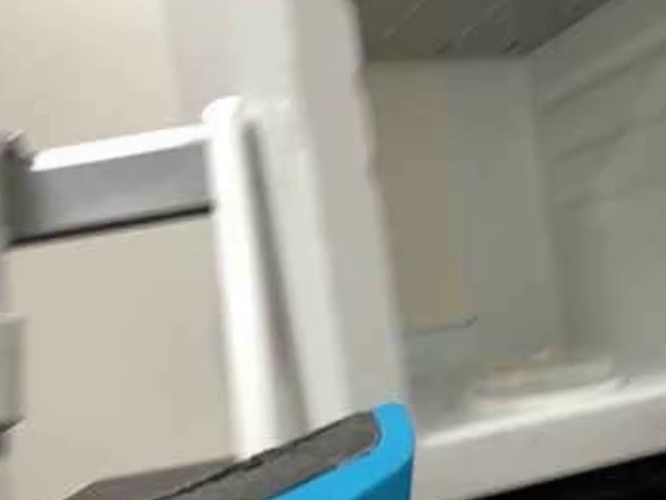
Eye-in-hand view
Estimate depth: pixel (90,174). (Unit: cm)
51.3 cm
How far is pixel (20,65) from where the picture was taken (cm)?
109.8 cm
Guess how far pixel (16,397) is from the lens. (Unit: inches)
18.2 in
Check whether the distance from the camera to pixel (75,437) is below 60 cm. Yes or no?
no
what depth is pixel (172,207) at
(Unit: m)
0.509 m
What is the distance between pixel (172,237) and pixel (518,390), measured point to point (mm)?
698 mm
